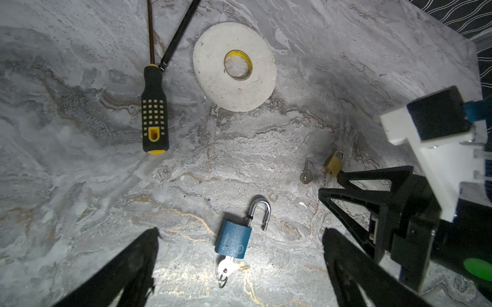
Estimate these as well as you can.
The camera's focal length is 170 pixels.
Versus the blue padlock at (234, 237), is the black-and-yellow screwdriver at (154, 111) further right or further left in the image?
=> Left
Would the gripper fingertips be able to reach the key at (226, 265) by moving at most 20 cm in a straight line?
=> Yep
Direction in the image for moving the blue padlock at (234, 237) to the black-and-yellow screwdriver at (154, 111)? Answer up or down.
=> Up
